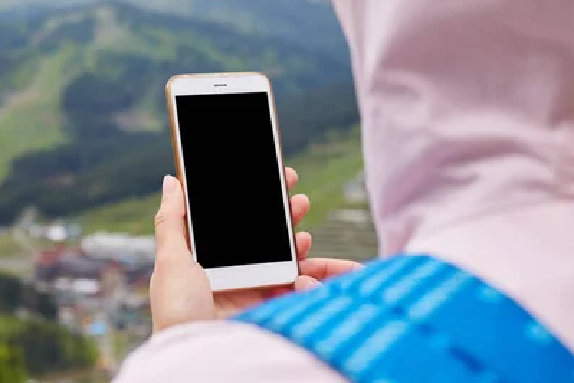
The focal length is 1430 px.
(1) I need the actual distance from the spot at pixel (524,5) to the smartphone located at (232,177), not the on-screen one. Measure in millimetres.
Solution: 249 mm
(2) Tell me how much more distant the spot at pixel (212,177) is than the spot at pixel (524,5). Measure in millimetres.
Solution: 137 mm
(3) How far into the scene is the smartphone located at (232,177), counting from the camera? Measure in millimetres.
Solution: 999 mm
